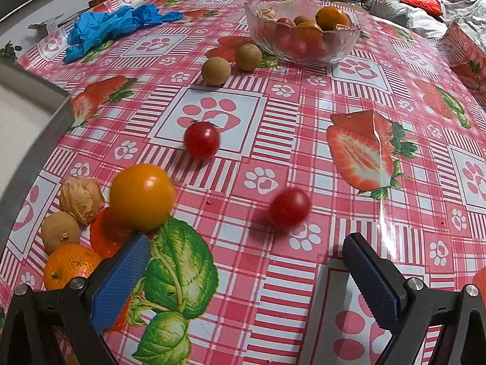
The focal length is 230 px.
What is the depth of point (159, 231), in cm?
11.7
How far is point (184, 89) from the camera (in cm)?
19.3
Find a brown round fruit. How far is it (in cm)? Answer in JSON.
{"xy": [249, 57], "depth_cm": 19.6}
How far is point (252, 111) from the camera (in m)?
0.174
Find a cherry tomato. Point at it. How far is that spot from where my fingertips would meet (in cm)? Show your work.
Where the fingertips would meet: at (245, 228), depth ≈ 13.1 cm
Cherry tomato: at (201, 139), depth ≈ 13.2 cm
Forward = object depth − fingertip depth = 13.2 − 13.1 = 0.1 cm
Right of the fingertips ≈ -2.6 cm
Down from the fingertips ≈ -5.1 cm
Total distance = √(forward² + right² + down²) = √(0.1² + (-2.6)² + (-5.1)²) = 5.7 cm
